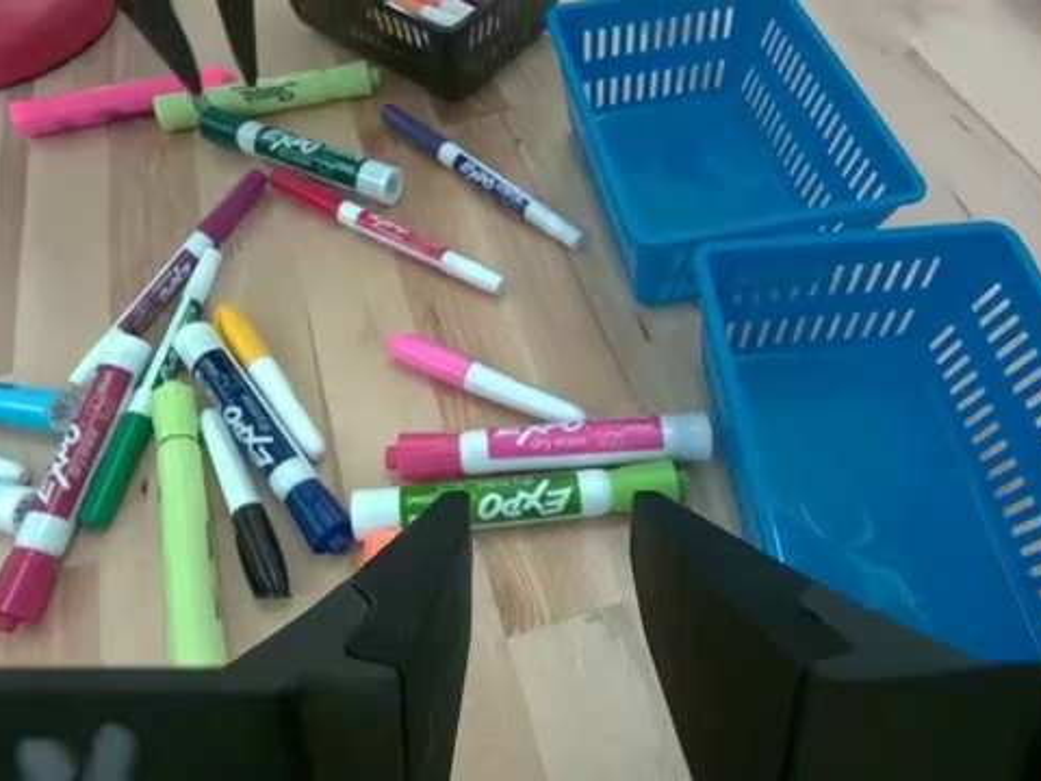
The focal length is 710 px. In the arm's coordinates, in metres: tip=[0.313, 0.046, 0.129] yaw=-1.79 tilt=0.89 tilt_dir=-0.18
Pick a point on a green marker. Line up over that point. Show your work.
Green marker: at (515, 500)
Where the gripper would land: (539, 673)
Error right in the image ≈ -0.007 m
Error up in the image ≈ 0.056 m
Image right, in the arm's axes = (cos(yaw), sin(yaw)) = (cos(-1.79), sin(-1.79)) = (-0.217, -0.976)
Image up, in the arm's axes = (-sin(yaw), cos(yaw)) = (0.976, -0.217)
Move = error right * image right + error up * image up = -0.007 * (-0.217, -0.976) + 0.056 * (0.976, -0.217) = (0.056, -0.005) m
Goal = tip + move = (0.313, 0.046) + (0.056, -0.005) = (0.369, 0.041) m
Length of the move = sqrt(0.056^2 + (-0.005)^2) = 0.056 m
Lined up before moving (within 0.02 m)? 0.056 >= 0.02, so no
